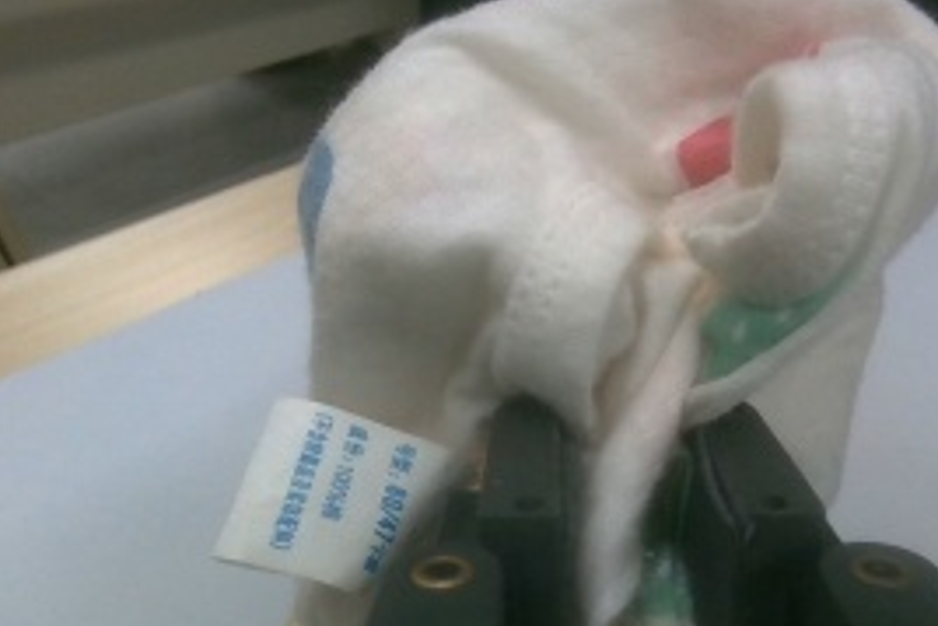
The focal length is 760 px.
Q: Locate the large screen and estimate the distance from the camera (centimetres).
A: large screen not visible
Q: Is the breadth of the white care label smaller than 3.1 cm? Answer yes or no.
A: yes
